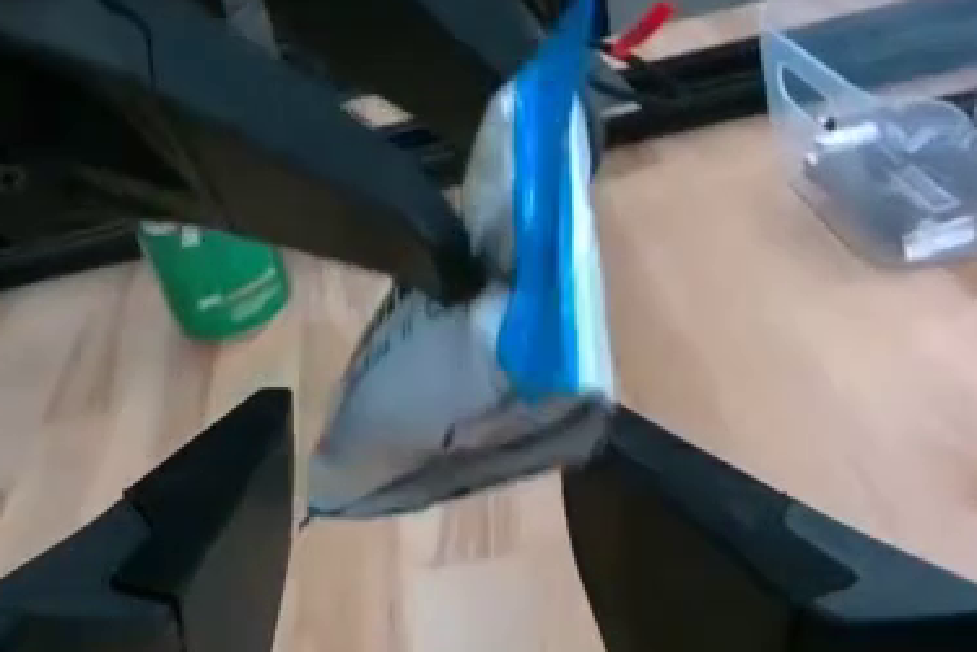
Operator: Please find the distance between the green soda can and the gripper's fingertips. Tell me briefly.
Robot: The green soda can sits 31.5 cm from the gripper's fingertips.
